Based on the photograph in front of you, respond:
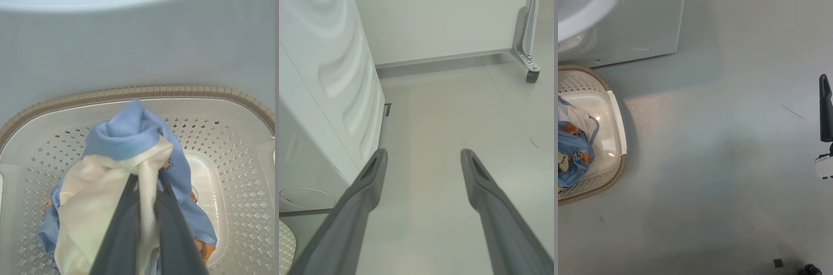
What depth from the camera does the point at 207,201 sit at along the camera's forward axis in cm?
27.5

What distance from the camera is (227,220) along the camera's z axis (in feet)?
0.849

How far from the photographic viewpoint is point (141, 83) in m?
0.194

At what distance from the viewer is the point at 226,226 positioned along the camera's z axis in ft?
0.851

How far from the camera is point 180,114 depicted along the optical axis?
209 mm

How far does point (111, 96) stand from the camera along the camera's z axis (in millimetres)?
191

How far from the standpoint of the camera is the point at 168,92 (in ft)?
0.602

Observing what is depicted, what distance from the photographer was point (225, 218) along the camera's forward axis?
262 mm

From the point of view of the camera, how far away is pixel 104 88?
7.83 inches
